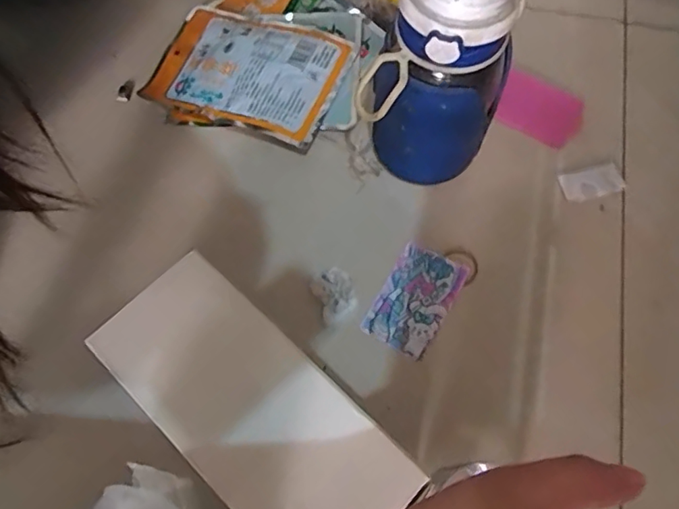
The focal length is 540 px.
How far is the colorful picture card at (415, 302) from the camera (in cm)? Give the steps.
Opposite edges: (441, 254), (389, 345)
Physical span ≈ 8.2 cm
Apparent span = √((441 − 389)² + (345 − 254)²) = 105 px
Depth = focal length × physical span / apparent span = 540 × 8.2 / 105 = 42.2 cm
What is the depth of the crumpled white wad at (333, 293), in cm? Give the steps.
Opposite edges: (323, 270), (343, 319)
Physical span ≈ 4.0 cm
Apparent span = √((343 − 323)² + (319 − 270)²) = 53 px
Depth = focal length × physical span / apparent span = 540 × 4.0 / 53 = 40.8 cm
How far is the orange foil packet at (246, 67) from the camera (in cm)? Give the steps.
Opposite edges: (164, 54), (334, 95)
Physical span ≈ 15.9 cm
Apparent span = √((334 − 164)² + (95 − 54)²) = 175 px
Depth = focal length × physical span / apparent span = 540 × 15.9 / 175 = 49.1 cm
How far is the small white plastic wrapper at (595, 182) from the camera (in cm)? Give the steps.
Opposite edges: (561, 191), (621, 175)
Physical span ≈ 5.2 cm
Apparent span = √((621 − 561)² + (191 − 175)²) = 62 px
Depth = focal length × physical span / apparent span = 540 × 5.2 / 62 = 45.3 cm
